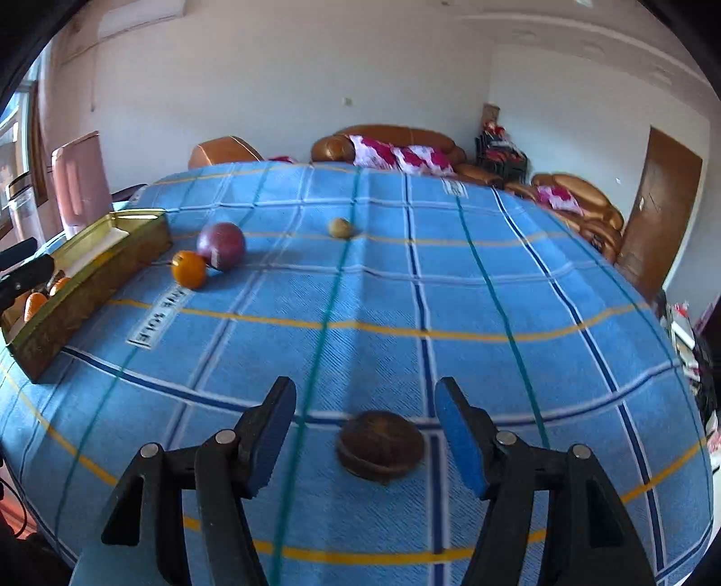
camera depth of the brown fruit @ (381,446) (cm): 11.7
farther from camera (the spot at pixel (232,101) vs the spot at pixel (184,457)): spot at pixel (232,101)
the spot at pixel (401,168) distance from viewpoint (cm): 227.7
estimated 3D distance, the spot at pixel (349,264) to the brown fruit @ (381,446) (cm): 19.9
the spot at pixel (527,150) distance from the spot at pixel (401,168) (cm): 243.4
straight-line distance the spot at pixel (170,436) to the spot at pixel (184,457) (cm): 9.4
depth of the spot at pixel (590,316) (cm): 19.6
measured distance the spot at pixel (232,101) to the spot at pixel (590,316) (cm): 276.0
